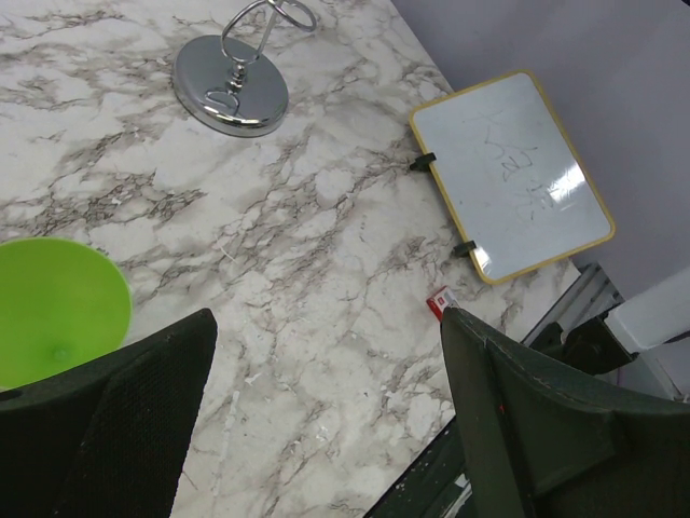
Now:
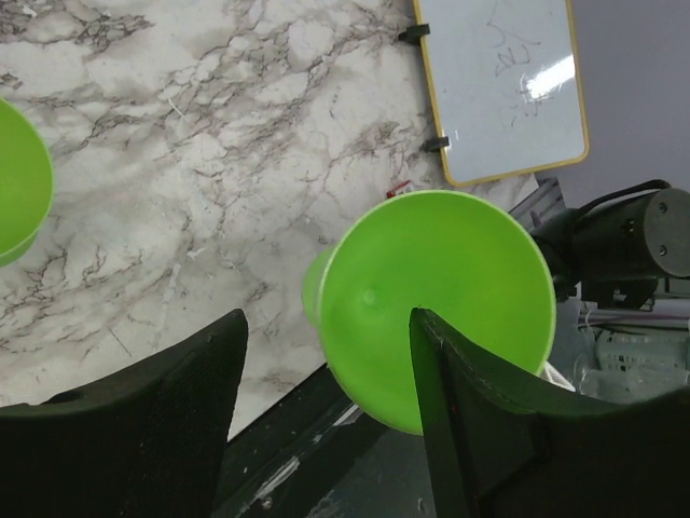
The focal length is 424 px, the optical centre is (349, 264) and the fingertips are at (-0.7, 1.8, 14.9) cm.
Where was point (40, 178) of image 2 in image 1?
[121, 311]
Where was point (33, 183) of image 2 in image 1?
[116, 318]
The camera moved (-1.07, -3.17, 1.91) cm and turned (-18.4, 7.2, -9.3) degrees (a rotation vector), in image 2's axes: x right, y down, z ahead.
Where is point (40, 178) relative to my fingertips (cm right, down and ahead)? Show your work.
Same point in image 1: (121, 311)
Lens distortion: small
Corrected for the turn = (121, 311) rotated by (18.4, -7.2, 9.3) degrees = (44, 125)
Shift in y = 125 − 178 = -53 px
Pixels from centre = 125 − 264 = -139 px
Depth = (focal length × move down − pixels from centre × move ahead) / shift = (424 × (-3.17) − (-139) × 1.91) / (-53) = (-1344.08 − (-265.49)) / (-53) = -1078.59 / (-53) = 20.4 cm
Right of the camera ≈ -15.1 cm
Down from the camera ≈ -4.2 cm
Offset = (right, down, depth) − fingertips = (-15.1, -4.2, 20.4) − (-0.7, 1.8, 14.9) = (-14.4, -6.0, 5.5) cm
Would the fingertips close on that exact spot? no
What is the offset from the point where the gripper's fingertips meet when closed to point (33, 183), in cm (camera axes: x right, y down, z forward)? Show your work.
Same point in image 1: (116, 318)
Lens distortion: small
Corrected for the turn = (116, 318) rotated by (18.4, -7.2, 9.3) degrees = (39, 132)
Shift in y = 132 − 183 = -51 px
Pixels from centre = 132 − 264 = -132 px
Depth = (focal length × move down − pixels from centre × move ahead) / shift = (424 × (-3.17) − (-132) × 1.91) / (-51) = (-1344.08 − (-252.12)) / (-51) = -1091.96 / (-51) = 21.4 cm
Right of the camera ≈ -16.1 cm
Down from the camera ≈ -4.1 cm
Offset = (right, down, depth) − fingertips = (-16.1, -4.1, 21.4) − (-0.7, 1.8, 14.9) = (-15.4, -5.9, 6.5) cm
Would the fingertips close on that exact spot? no
